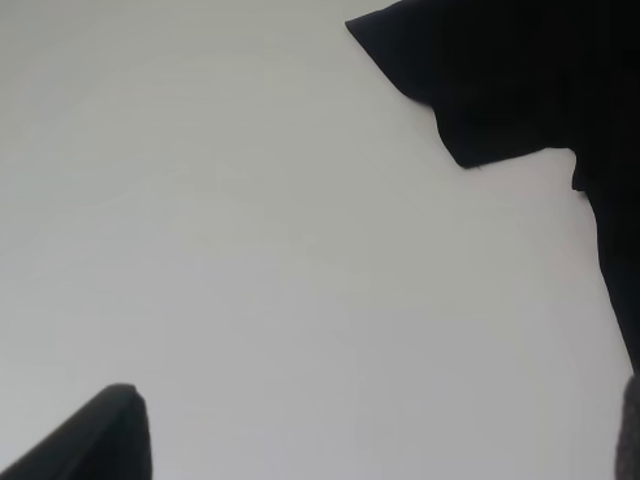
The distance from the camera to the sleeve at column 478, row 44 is 52.8cm.
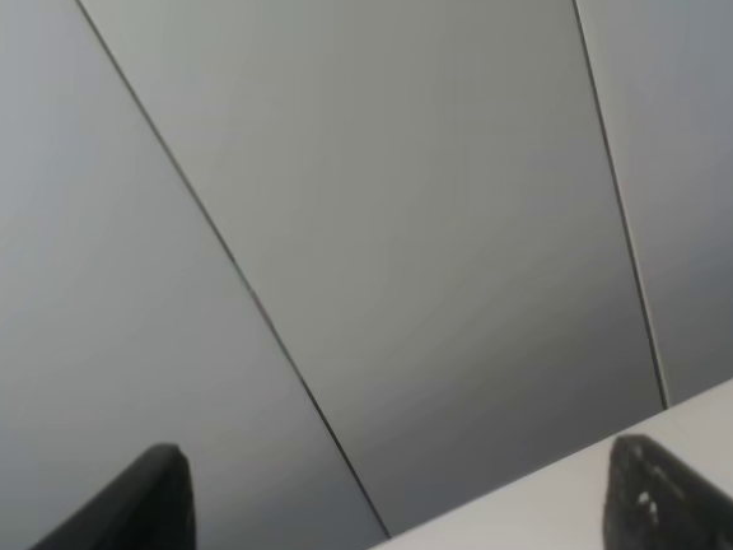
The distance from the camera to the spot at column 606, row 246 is 65.6cm.
